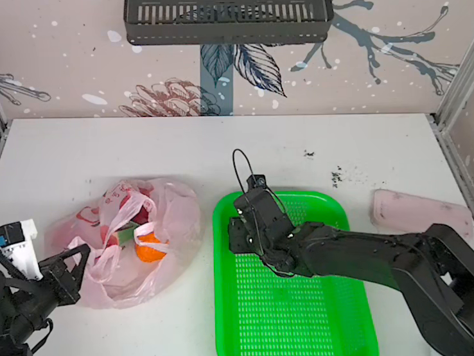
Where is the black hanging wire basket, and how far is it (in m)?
(159, 9), 0.974 m
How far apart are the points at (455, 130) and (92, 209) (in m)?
0.989
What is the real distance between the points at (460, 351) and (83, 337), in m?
0.637
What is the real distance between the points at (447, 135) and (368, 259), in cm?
87.3
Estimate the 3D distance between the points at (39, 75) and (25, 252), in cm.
67.2
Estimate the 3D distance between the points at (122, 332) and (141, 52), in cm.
64.9
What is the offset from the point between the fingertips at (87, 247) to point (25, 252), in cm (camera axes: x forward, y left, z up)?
-9.2, 6.7, 1.0
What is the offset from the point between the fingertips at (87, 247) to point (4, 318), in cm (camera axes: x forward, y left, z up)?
-17.4, 6.4, -5.7
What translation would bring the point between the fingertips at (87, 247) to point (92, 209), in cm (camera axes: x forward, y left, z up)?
19.7, 3.5, 4.3
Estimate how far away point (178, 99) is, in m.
1.256
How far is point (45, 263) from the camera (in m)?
0.695
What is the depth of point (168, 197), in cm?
90.5
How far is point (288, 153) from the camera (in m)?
1.174
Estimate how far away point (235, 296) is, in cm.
92.5
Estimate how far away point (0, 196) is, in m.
1.099
